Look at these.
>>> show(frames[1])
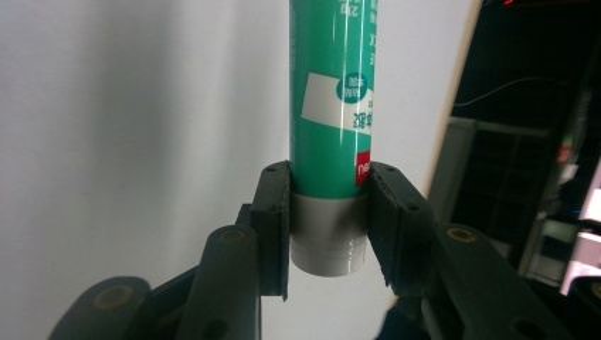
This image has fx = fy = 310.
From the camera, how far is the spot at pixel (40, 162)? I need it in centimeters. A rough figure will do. 10 centimetres
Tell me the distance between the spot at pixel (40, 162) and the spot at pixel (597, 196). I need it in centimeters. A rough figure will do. 190 centimetres
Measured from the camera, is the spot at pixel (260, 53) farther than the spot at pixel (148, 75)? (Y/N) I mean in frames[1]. Y
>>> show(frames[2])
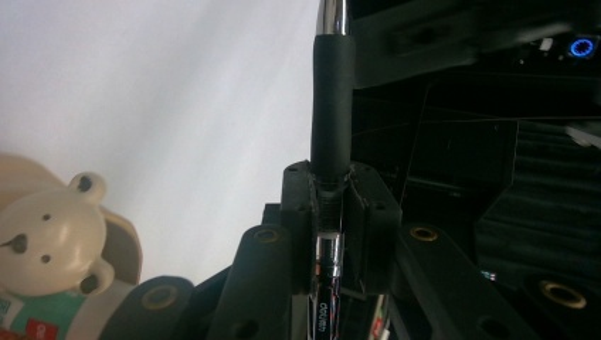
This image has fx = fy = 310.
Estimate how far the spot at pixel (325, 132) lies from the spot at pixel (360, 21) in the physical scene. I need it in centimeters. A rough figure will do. 3 centimetres
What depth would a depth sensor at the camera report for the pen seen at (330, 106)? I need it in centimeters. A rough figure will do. 8 centimetres
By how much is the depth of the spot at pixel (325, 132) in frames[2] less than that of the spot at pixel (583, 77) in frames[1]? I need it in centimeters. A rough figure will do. 119 centimetres
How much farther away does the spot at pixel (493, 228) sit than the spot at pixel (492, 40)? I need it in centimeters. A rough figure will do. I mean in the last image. 170 centimetres
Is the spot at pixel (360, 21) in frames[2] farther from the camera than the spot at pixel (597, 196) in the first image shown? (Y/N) N
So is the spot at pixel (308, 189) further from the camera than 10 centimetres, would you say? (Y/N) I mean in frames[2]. N
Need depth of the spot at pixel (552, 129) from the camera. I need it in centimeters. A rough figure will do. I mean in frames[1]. 133 centimetres
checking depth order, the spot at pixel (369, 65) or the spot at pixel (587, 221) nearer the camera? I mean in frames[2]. the spot at pixel (369, 65)
